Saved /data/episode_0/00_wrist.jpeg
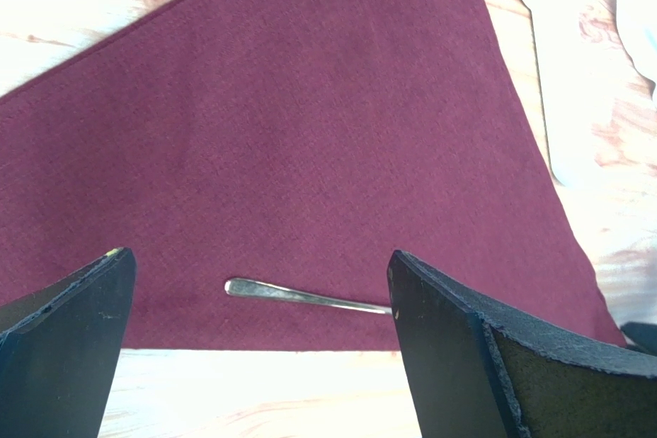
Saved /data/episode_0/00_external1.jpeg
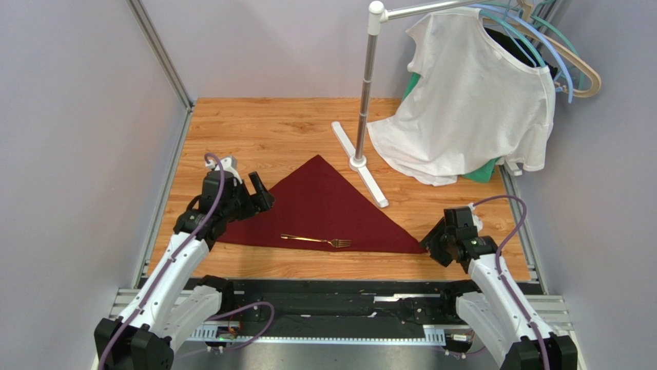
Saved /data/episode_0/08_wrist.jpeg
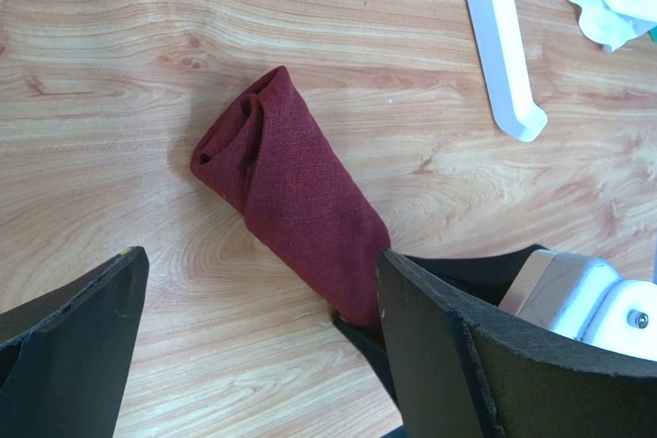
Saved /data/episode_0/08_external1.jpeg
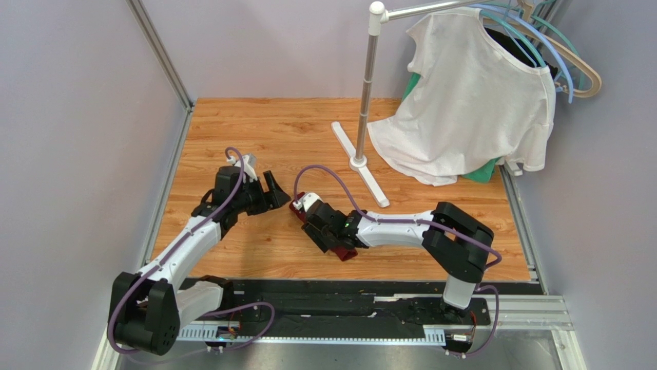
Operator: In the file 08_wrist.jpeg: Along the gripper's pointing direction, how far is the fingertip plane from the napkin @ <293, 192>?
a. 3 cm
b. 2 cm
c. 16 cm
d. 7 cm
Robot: d
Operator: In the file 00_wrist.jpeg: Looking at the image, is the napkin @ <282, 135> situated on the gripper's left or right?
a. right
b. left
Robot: a
